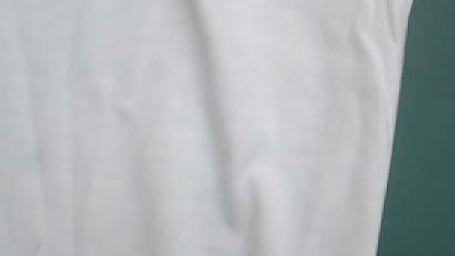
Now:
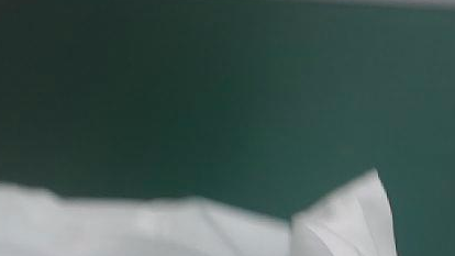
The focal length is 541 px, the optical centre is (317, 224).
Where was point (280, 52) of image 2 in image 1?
out of view
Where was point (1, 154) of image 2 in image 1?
out of view
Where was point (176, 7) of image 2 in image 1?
out of view
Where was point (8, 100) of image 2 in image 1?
out of view
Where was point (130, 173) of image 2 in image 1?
out of view
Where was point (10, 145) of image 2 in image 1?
out of view
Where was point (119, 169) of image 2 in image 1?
out of view
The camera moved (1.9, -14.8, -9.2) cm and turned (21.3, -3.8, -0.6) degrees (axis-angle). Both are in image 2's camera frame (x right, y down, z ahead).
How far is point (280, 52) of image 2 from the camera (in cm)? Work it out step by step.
Match in image 1: out of view, so can't triangulate
Depth ≈ 47.3 cm
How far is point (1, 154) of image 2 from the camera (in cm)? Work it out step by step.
Match in image 1: out of view, so can't triangulate
Depth ≈ 44.6 cm
